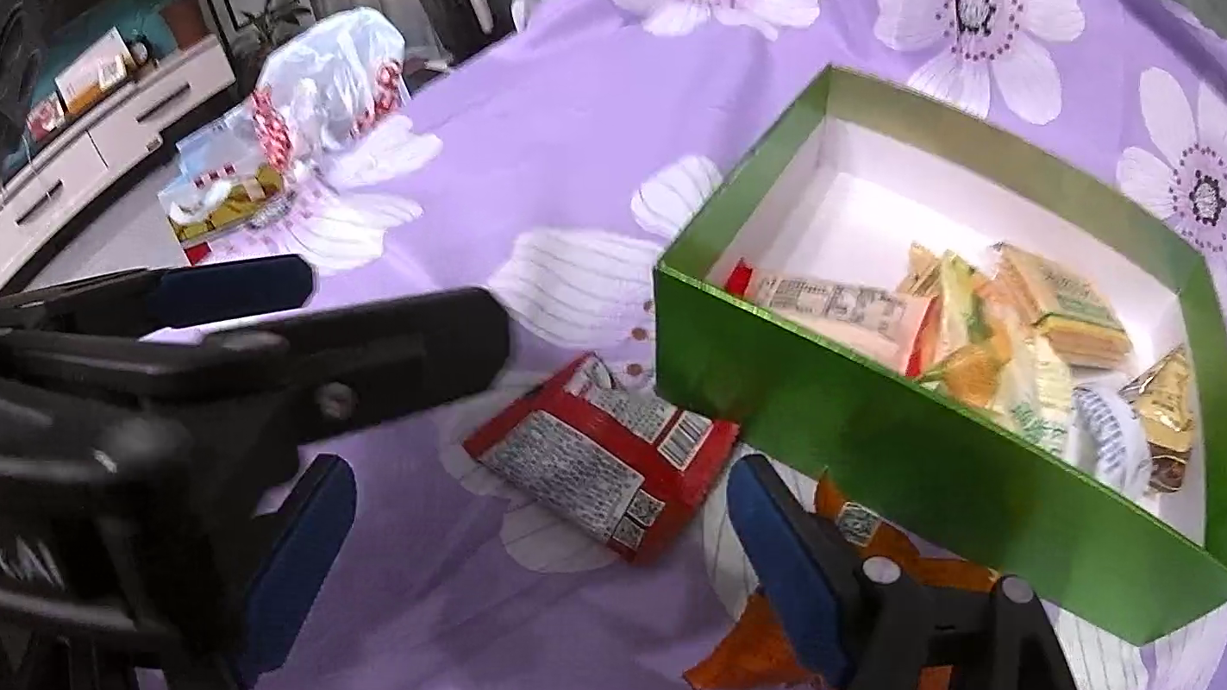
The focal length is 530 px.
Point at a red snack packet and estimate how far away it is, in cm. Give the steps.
Pixel: (625, 465)
Edge pixels: (557, 512), (636, 390)
Size in pixels = √((636 - 557)² + (512 - 390)²) = 145 px
Physical size ≈ 5.1 cm
Distance = focal length × physical size / size in pixels = 530 × 5.1 / 145 = 18.6 cm
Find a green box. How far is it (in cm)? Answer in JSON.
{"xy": [917, 457], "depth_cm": 12.3}
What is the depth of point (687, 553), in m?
0.159
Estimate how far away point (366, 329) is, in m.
0.070
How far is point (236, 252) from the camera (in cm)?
30.3
